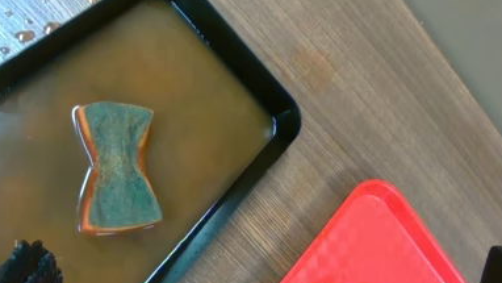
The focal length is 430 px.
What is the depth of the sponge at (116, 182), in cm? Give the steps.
True span ≈ 9.3 cm
Endpoints: (112, 102), (120, 232)
Apparent span = √((120 − 112)² + (232 − 102)²) = 130 px
Depth = focal length × true span / apparent span = 430 × 9.3 / 130 = 30.8 cm
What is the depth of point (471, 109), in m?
0.583
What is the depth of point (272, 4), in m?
0.456
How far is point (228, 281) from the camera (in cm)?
35.6
